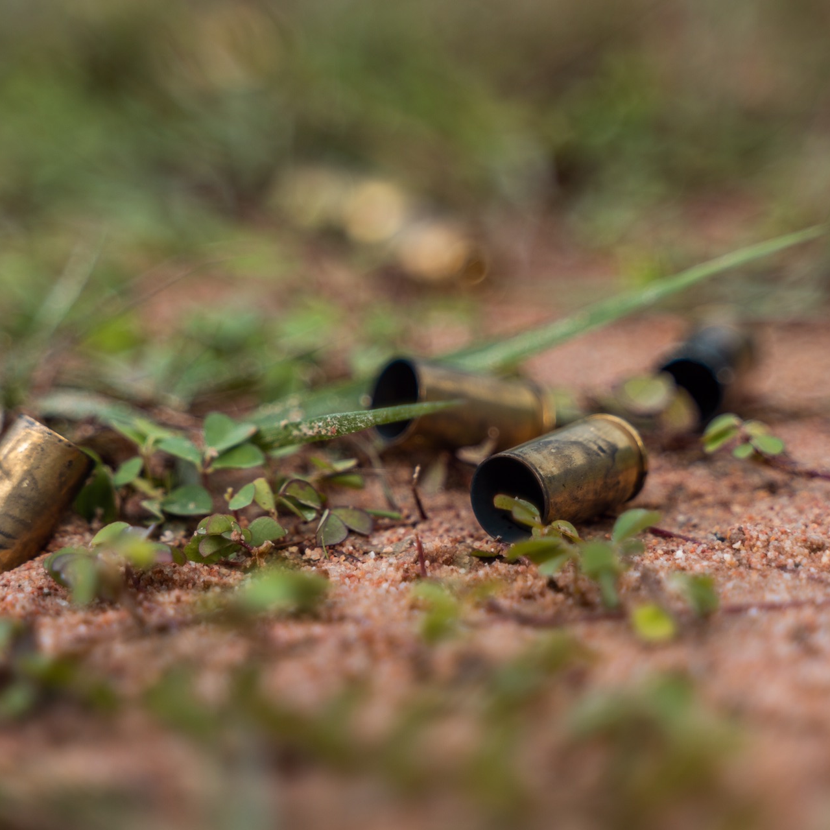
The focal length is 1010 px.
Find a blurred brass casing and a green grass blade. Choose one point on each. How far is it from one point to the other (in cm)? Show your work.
Blurred brass casing: pixel (465, 418), depth ~ 11.4 cm
Green grass blade: pixel (615, 307), depth ~ 12.7 cm
Difference across the image ~ 2.4 cm
Depth difference = 12.7 - 11.4 = 1.3 cm
Total distance = sqrt(difference across the image**2 + depth difference**2) = sqrt(2.4**2 + 1.3**2) = 2.7 cm
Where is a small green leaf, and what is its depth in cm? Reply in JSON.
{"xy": [340, 423], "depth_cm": 10.5}
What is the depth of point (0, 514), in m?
0.101
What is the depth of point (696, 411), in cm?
13.2
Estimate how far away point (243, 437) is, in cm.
10.9
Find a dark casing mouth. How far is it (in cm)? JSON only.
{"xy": [505, 484], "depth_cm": 10.8}
